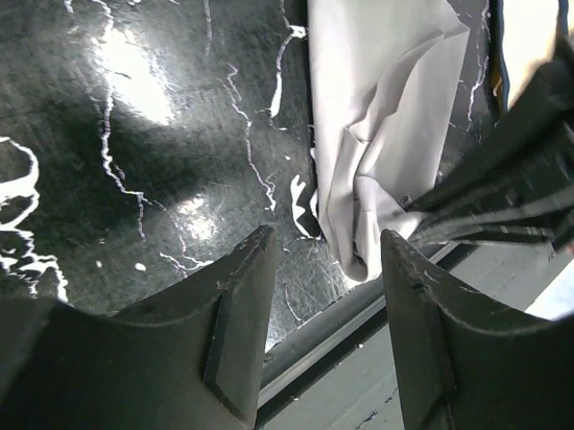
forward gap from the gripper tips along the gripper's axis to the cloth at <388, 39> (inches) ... 4
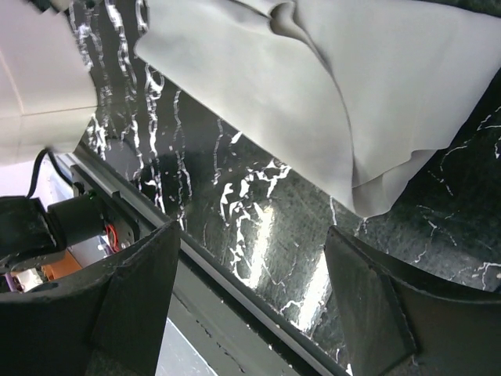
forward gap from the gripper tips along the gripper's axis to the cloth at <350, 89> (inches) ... 2
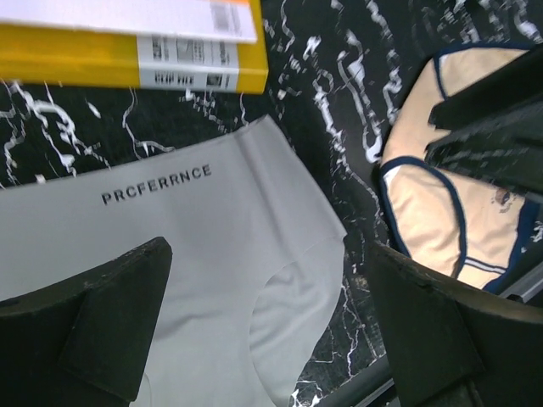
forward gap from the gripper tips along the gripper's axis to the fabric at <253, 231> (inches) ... 3
